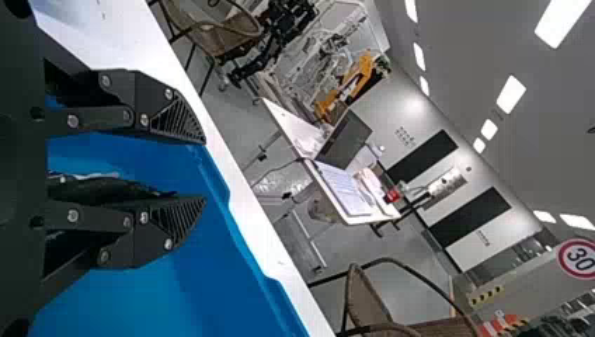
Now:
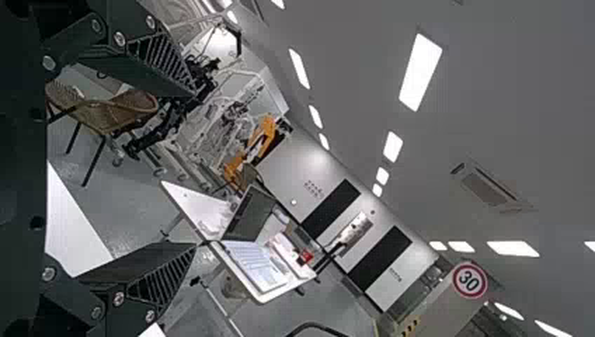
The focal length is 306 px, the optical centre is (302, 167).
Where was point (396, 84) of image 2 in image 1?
[534, 14]
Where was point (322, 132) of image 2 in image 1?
[423, 75]
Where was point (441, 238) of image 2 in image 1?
[551, 208]
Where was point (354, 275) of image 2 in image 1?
[436, 231]
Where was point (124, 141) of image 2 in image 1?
[228, 69]
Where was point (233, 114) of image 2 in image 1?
[331, 47]
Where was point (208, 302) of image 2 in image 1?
[292, 222]
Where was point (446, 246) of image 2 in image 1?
[556, 218]
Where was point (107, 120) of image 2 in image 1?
[216, 43]
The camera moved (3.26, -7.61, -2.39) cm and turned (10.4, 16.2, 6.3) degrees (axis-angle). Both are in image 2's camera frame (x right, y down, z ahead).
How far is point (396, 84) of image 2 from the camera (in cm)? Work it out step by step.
In image 1: (534, 14)
Lens distortion: small
Without the rotation = (534, 14) rotated by (-10.4, -16.2, -6.3) degrees = (398, 79)
Parallax in y = 79 - 84 = -5 px, too small to triangulate
Estimated depth: about 362.2 cm
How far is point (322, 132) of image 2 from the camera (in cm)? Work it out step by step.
In image 1: (423, 75)
Lens distortion: small
Without the rotation = (423, 75) rotated by (-10.4, -16.2, -6.3) degrees = (321, 130)
Parallax in y = 130 - 132 = -2 px, too small to triangulate
Estimated depth: about 801.6 cm
